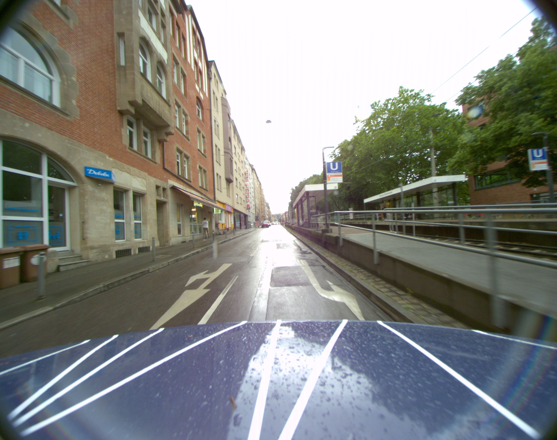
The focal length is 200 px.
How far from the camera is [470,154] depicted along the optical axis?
14144 mm

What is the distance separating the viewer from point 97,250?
7.20 meters

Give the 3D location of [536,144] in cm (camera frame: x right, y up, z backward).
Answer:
(1598, 485, -1219)

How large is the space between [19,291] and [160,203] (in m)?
7.53

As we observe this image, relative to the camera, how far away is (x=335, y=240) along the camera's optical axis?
23.4 feet

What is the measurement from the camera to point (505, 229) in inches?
387

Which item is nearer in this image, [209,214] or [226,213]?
[209,214]

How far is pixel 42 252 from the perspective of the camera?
5.06 m

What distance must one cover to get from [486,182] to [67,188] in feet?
133

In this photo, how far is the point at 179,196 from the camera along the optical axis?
45.1ft

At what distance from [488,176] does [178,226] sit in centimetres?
4320

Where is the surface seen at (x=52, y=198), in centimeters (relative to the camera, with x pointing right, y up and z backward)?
(-791, 83, -682)

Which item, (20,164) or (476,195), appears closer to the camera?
(20,164)

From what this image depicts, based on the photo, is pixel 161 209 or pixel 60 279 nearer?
pixel 60 279

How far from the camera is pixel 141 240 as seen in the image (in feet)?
32.8

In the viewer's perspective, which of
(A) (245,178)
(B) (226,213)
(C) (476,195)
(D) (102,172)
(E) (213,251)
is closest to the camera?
(D) (102,172)

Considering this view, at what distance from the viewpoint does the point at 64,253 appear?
263 inches

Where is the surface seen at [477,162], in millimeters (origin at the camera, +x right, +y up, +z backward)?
(15527, 4672, -15347)

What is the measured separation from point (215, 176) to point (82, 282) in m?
18.5

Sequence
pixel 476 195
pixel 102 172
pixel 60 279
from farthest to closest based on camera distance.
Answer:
pixel 476 195
pixel 102 172
pixel 60 279

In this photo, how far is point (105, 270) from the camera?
21.7 ft

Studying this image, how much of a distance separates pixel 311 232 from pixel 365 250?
7.20m

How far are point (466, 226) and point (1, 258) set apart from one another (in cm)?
1811
